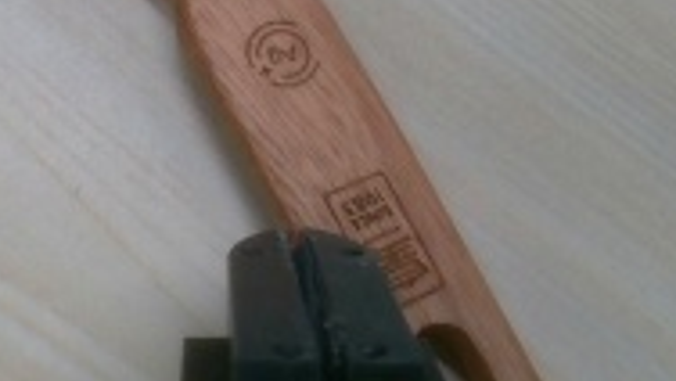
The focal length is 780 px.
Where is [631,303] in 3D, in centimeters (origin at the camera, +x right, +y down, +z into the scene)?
(5.0, 2.0, 14.4)

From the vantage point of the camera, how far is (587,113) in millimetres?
153

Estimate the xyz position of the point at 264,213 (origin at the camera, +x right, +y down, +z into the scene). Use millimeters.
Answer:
(-13, 4, 133)

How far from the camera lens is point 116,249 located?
12.4 cm

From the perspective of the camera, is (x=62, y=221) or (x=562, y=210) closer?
(x=62, y=221)

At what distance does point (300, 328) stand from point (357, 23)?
0.081 m

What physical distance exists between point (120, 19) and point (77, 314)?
5.3 cm

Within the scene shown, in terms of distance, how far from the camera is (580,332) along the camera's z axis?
0.459 ft

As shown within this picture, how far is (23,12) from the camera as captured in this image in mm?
133

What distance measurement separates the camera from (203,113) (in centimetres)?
13.5

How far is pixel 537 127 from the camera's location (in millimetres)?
150

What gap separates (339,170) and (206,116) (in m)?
0.025

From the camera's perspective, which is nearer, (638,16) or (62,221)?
(62,221)

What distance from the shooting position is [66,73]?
0.131 m

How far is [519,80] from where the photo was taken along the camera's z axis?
0.499 ft

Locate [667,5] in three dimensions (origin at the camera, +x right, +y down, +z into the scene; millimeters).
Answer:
(63, -36, 165)

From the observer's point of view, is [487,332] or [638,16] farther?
[638,16]

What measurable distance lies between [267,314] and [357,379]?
1.3 cm

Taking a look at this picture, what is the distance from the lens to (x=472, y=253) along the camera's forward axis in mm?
139
